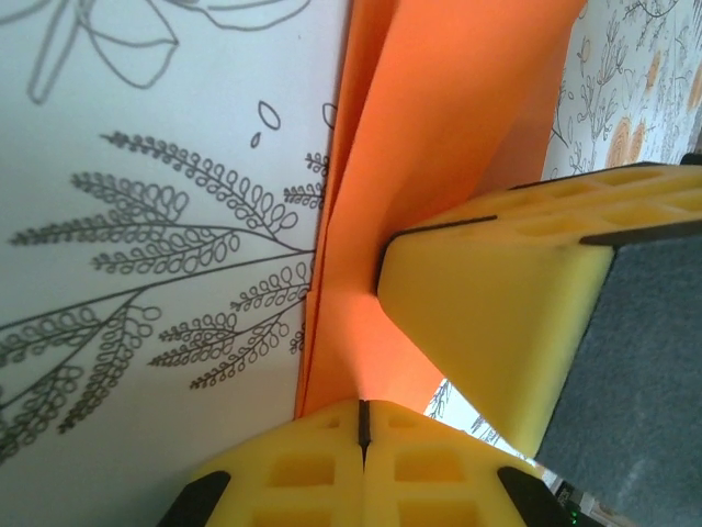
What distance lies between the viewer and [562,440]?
0.06 m

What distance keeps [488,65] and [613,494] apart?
0.268ft

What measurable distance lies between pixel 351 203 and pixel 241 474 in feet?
0.15

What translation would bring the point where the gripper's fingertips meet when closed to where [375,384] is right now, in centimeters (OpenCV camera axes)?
(0.3, -0.7, 0.4)

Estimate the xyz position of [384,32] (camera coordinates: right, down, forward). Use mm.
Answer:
(5, -38, 69)

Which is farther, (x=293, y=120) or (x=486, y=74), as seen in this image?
(x=486, y=74)

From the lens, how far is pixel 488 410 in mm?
68

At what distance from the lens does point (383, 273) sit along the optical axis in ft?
0.28

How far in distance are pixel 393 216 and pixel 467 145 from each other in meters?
0.03

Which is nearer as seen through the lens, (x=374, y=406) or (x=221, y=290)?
(x=221, y=290)

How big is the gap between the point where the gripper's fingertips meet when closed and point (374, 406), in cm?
1.0

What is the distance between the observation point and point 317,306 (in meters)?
0.08

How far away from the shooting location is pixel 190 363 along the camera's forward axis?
0.06m

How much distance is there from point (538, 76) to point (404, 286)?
0.07 m

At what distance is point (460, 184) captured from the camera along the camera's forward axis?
0.10 meters

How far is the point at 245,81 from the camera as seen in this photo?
0.06 metres

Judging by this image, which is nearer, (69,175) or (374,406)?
(69,175)

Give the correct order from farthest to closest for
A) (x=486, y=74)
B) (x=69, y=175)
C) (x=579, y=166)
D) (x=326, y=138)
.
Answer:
(x=579, y=166), (x=486, y=74), (x=326, y=138), (x=69, y=175)

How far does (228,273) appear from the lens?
0.06 m

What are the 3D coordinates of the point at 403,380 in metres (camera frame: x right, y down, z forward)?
(0.012, 0.029, 0.106)

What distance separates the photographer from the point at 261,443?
0.07m

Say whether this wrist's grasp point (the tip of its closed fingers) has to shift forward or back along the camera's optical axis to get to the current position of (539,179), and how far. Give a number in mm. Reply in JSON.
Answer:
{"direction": "forward", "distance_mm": 38}

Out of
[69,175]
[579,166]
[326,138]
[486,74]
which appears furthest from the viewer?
[579,166]

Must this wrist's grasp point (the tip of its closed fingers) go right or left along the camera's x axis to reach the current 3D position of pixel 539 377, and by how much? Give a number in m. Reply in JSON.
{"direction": "right", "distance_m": 0.024}

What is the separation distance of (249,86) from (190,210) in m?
0.02

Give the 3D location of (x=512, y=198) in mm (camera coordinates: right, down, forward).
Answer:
(35, -15, 94)

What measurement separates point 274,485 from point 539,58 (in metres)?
0.11
